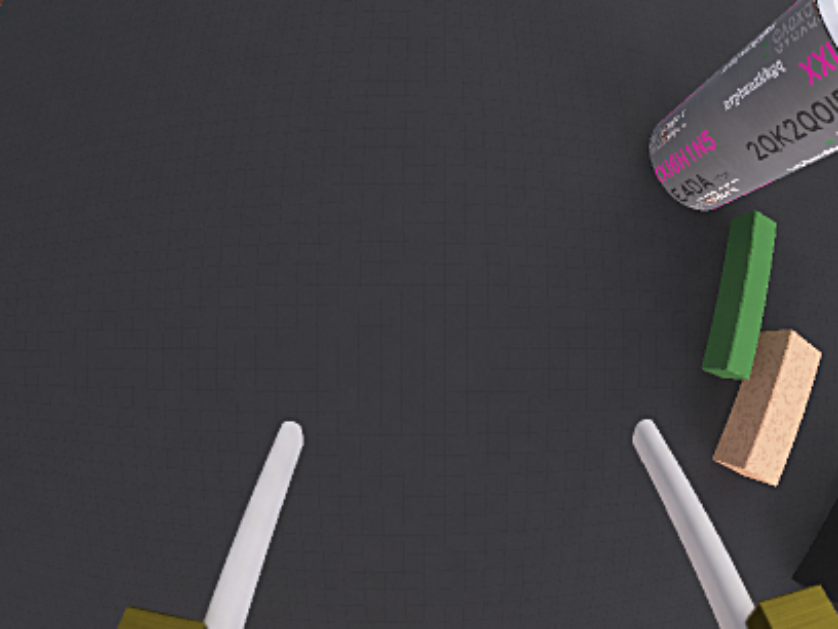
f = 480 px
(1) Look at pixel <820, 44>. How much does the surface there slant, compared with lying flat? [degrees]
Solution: around 89 deg
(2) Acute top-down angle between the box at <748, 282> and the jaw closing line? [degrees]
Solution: around 72 deg
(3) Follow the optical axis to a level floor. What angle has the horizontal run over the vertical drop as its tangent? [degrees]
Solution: around 6 deg
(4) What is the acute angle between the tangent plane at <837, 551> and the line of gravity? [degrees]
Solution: around 0 deg
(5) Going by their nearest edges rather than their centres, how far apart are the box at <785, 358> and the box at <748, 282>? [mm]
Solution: around 13 millimeters
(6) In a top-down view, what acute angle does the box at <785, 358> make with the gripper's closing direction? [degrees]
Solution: around 65 deg
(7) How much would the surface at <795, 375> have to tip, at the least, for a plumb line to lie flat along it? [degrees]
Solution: around 90 deg
